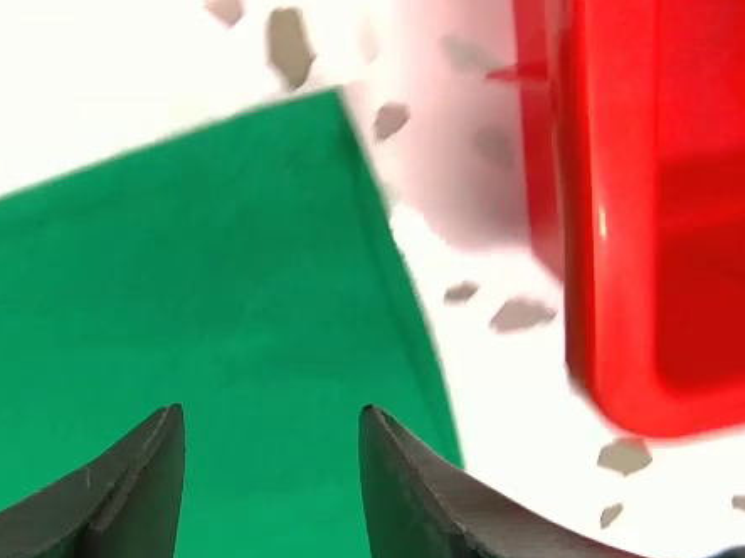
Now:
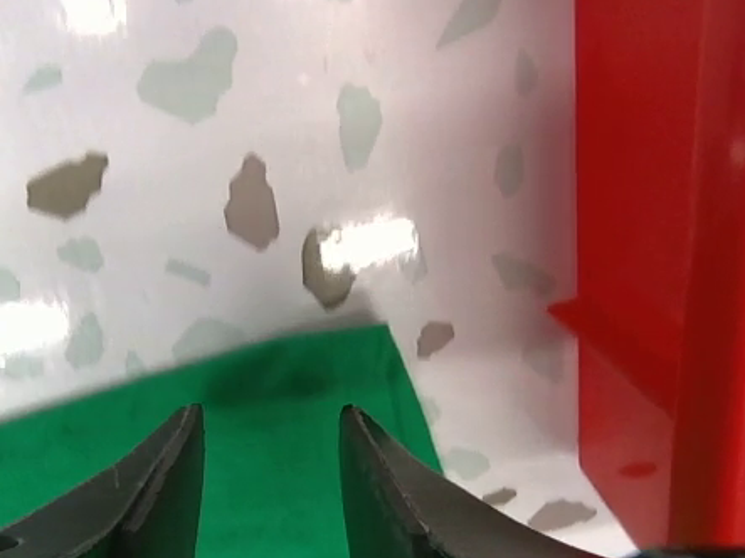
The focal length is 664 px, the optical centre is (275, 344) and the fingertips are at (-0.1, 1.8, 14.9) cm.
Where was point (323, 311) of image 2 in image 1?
[287, 89]
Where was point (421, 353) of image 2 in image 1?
[377, 137]
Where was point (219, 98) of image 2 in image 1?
out of view
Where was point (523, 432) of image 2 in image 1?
[477, 219]
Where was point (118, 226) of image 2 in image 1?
[105, 1]
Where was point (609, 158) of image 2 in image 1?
out of view
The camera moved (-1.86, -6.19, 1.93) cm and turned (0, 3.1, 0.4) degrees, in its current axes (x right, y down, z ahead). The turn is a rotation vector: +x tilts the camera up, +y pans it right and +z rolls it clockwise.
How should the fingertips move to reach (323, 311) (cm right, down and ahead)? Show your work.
In image 1: (287, 89)
Lens distortion: small
With the camera's turn undone = (287, 89) rotated by (0, -3.1, -0.4) degrees = (249, 89)
Parallax in y = 89 − 311 = -222 px
Pixels from centre = 89 − 344 = -255 px
Depth = (focal length × move down − pixels from centre × move ahead) / parallax = (664 × (-6.19) − (-255) × 1.93) / (-222) = (-4110.16 − (-492.15)) / (-222) = -3618.01 / (-222) = 16.3 cm
Right of the camera = (x − centre x) × depth / focal length = (323 − 275) × 16.3 / 664 = 1.2 cm
Down from the camera = (y − centre y) × depth / focal length = (311 − 344) × 16.3 / 664 = -0.8 cm
From the fingertips = (right, down, depth) − fingertips = (1.2, -0.8, 16.3) − (-0.1, 1.8, 14.9) = (1.3, -2.6, 1.4) cm
Between the fingers? no
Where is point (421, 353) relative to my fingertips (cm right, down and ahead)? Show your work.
In image 1: (377, 137)
Lens distortion: small
With the camera's turn undone = (377, 137) rotated by (0, -3.1, -0.4) degrees = (339, 138)
Parallax in y = 138 − 353 = -215 px
Pixels from centre = 138 − 344 = -206 px
Depth = (focal length × move down − pixels from centre × move ahead) / parallax = (664 × (-6.19) − (-206) × 1.93) / (-215) = (-4110.16 − (-397.58)) / (-215) = -3712.58 / (-215) = 17.3 cm
Right of the camera = (x − centre x) × depth / focal length = (421 − 275) × 17.3 / 664 = 3.8 cm
Down from the camera = (y − centre y) × depth / focal length = (353 − 344) × 17.3 / 664 = 0.2 cm
From the fingertips = (right, down, depth) − fingertips = (3.8, 0.2, 17.3) − (-0.1, 1.8, 14.9) = (3.9, -1.6, 2.4) cm
Between the fingers? no
